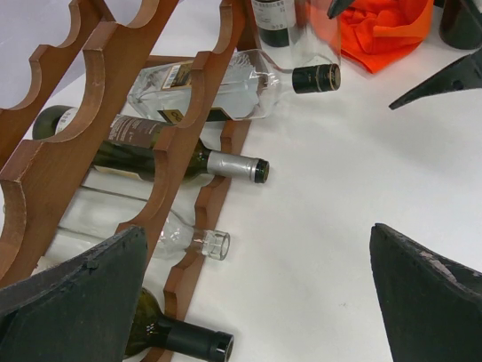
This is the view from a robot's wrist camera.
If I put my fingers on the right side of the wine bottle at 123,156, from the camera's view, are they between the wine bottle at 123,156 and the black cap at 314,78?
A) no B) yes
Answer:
B
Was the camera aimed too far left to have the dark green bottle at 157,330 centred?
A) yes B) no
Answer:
B
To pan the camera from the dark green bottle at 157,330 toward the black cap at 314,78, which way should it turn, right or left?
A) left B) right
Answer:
B
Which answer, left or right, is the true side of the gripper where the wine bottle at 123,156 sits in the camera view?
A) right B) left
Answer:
B
